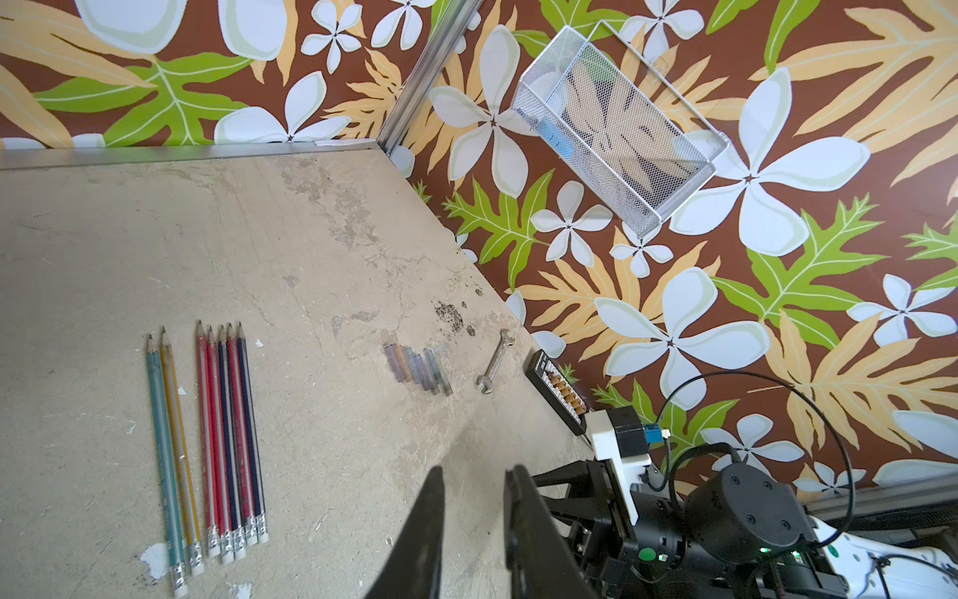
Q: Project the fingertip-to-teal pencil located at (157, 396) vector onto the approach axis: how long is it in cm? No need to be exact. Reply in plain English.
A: The teal pencil located at (157, 396) is 15 centimetres ahead.
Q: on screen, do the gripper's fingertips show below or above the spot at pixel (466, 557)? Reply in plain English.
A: The gripper's fingertips appear above the spot at pixel (466, 557) in the picture.
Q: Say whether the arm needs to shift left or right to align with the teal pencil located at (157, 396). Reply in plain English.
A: Left, no doubt.
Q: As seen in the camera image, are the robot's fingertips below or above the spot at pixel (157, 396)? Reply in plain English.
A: The robot's fingertips appear below the spot at pixel (157, 396) in the camera image.
